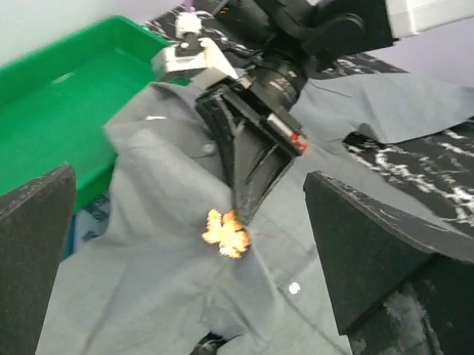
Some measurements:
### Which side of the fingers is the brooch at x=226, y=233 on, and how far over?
My estimate is 0.029 m right.

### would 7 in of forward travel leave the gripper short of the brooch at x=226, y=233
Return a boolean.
false

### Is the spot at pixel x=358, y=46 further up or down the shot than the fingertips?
In the shot, the spot at pixel x=358, y=46 appears further up.

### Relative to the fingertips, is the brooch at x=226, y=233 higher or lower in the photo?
The brooch at x=226, y=233 is lower in the photo.

